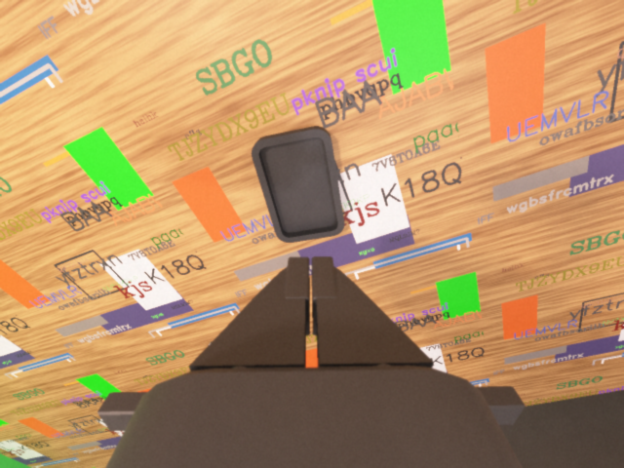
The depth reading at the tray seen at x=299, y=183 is 9.0 in.
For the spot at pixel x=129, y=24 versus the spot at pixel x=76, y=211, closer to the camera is the spot at pixel x=129, y=24.
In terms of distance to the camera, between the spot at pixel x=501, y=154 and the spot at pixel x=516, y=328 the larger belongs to the spot at pixel x=516, y=328.
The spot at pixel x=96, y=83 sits 7.6 in from the camera.
